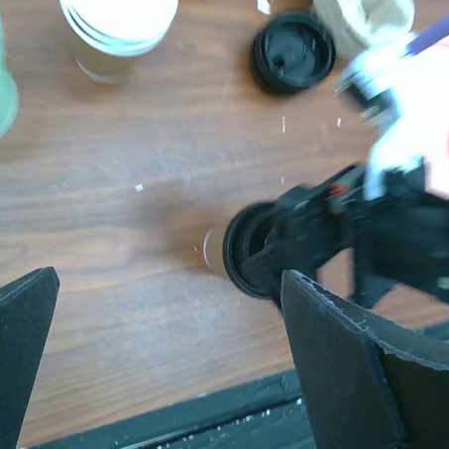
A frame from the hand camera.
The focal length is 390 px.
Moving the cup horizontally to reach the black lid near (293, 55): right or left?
Right.
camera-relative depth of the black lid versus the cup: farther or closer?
Farther.
